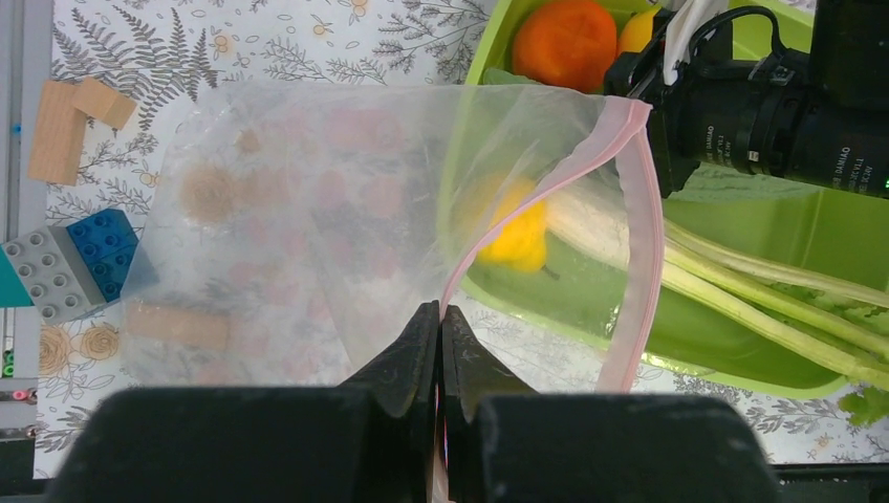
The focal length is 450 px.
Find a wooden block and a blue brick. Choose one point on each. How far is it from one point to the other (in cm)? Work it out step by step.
Wooden block: pixel (100, 102), depth ~ 32.7 cm
Blue brick: pixel (103, 235), depth ~ 33.2 cm
Offset across the image ~ 9.8 cm
Depth offset = 33.2 - 32.7 = 0.5 cm
Total distance = sqrt(offset across the image**2 + depth offset**2) = sqrt(9.8**2 + 0.5**2) = 9.8 cm
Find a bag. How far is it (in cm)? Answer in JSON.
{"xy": [341, 189], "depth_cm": 38.1}
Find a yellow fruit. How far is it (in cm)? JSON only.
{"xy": [634, 37], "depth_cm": 34.5}
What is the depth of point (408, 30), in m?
0.379
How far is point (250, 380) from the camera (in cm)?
36.2
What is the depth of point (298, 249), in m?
0.367
